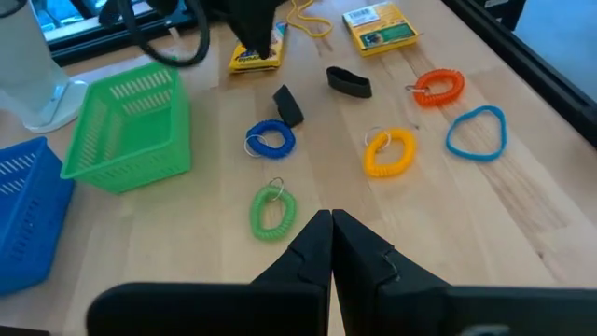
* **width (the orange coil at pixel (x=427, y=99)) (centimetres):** 5.3
